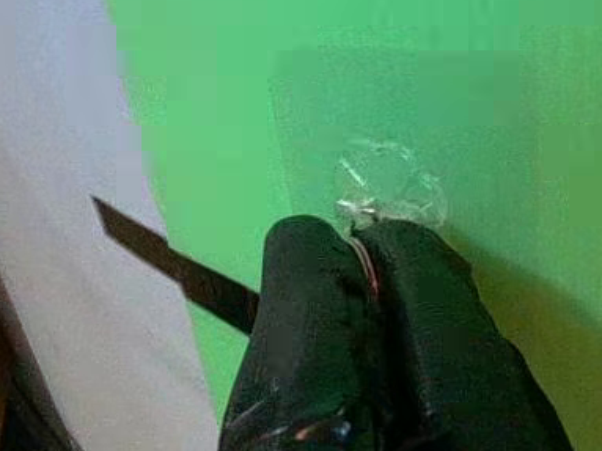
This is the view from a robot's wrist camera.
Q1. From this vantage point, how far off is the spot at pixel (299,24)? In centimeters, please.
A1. about 10.8 cm

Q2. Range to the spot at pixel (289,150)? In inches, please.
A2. about 4.9 in

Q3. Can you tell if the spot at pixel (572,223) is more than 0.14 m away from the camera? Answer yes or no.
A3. no

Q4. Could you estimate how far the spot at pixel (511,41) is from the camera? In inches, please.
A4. about 3.1 in

